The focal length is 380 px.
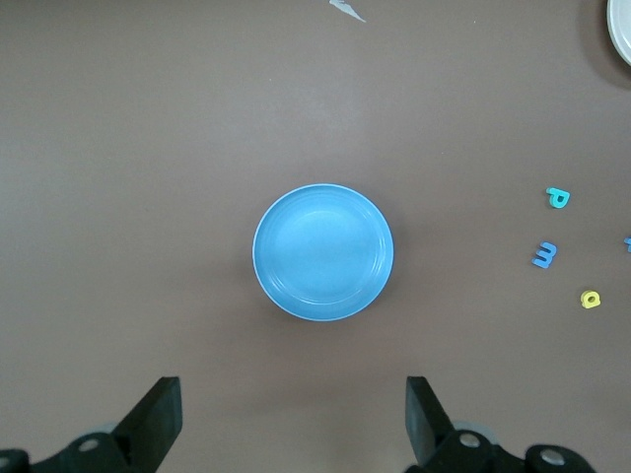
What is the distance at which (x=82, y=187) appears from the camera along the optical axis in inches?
21.09

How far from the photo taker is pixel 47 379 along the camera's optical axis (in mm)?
582

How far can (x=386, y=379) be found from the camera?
59.6cm

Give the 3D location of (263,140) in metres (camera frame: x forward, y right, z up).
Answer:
(0.532, -0.076, 0.140)

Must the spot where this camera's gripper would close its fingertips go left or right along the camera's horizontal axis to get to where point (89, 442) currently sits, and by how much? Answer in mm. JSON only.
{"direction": "left", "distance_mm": 52}

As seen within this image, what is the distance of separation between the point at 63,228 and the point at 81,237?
2.8 centimetres

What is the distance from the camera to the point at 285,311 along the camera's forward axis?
0.573 meters

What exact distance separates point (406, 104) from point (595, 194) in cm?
31.1

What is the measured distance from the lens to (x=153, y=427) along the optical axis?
124 mm

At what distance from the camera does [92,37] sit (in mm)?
504

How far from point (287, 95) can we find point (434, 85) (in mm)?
203

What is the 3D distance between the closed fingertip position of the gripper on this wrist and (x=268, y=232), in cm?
38.9

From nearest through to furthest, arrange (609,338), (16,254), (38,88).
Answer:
1. (38,88)
2. (16,254)
3. (609,338)

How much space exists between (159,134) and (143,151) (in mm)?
33

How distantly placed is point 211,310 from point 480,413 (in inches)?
17.98

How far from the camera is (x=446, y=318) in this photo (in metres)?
0.582

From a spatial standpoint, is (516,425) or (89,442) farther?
(516,425)

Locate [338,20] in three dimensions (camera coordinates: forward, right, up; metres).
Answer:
(0.509, 0.027, 0.296)

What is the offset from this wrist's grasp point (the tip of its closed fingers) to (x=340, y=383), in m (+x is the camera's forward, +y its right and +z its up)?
(0.432, 0.045, -0.161)

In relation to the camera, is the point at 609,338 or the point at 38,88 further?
the point at 609,338

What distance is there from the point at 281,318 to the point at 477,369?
0.318 m

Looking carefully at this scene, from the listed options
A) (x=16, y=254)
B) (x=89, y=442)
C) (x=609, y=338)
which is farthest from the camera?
(x=609, y=338)

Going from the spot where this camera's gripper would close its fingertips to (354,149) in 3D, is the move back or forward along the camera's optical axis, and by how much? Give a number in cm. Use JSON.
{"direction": "forward", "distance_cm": 37.3}

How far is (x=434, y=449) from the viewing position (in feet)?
0.374

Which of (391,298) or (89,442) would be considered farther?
(391,298)

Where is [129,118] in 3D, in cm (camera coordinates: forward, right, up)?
(52.2, -26.0, 16.8)

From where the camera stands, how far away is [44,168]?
1.738 feet
